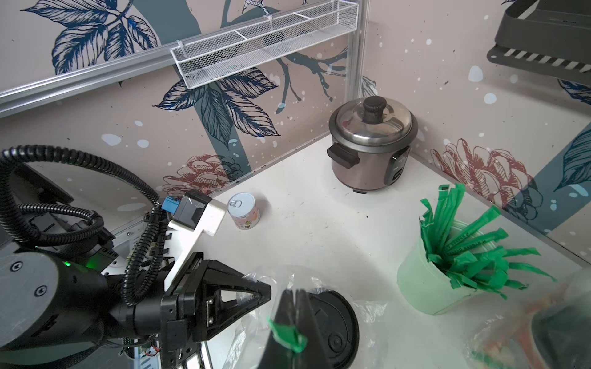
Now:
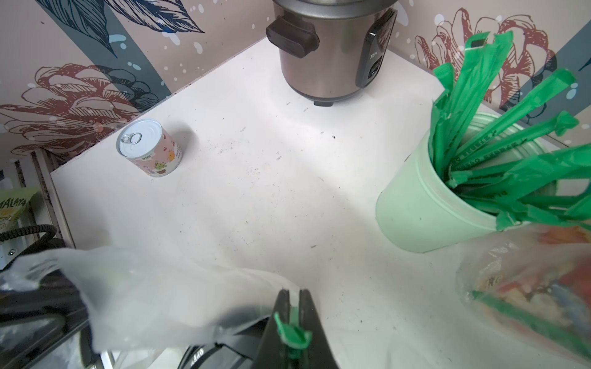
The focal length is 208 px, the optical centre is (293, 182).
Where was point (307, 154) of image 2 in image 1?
[346, 227]
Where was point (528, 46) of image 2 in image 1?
[513, 169]
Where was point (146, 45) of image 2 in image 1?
[246, 144]
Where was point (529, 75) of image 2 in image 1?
[519, 188]
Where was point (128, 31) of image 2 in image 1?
[239, 137]
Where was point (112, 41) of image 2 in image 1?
[229, 142]
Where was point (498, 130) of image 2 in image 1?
[469, 233]
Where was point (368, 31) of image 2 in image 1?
[392, 157]
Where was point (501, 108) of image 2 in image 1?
[504, 208]
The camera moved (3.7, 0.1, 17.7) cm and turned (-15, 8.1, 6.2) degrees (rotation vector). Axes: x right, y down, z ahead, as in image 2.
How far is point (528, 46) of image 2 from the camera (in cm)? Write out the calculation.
Same point in image 1: (513, 169)
Lens distortion: small, but non-square pixels can throw off triangulation
Depth by eye ≈ 34.8 cm
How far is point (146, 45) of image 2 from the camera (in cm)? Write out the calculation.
Same point in image 1: (246, 144)
Lens distortion: small, but non-square pixels can throw off triangulation
Depth by eye ≈ 43.8 cm
